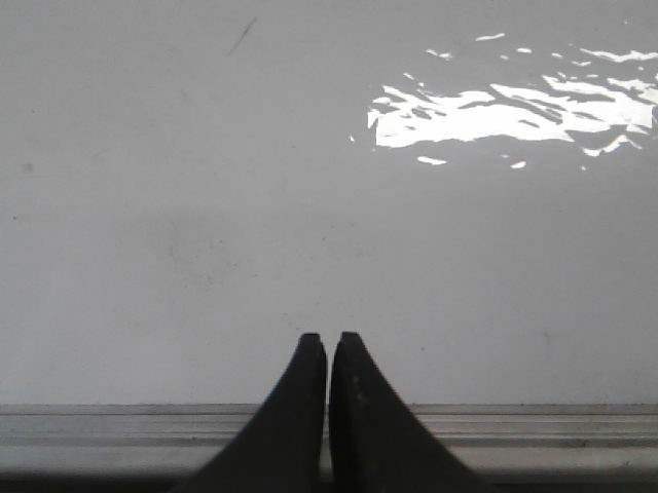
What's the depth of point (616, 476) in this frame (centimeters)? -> 14.1 centimeters.
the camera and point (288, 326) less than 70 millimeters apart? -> No.
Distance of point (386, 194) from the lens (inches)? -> 6.8 inches.
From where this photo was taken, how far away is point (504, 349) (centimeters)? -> 15.6 centimeters.
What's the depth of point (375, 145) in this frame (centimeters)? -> 17.6 centimeters.
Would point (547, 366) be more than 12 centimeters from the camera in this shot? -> Yes.
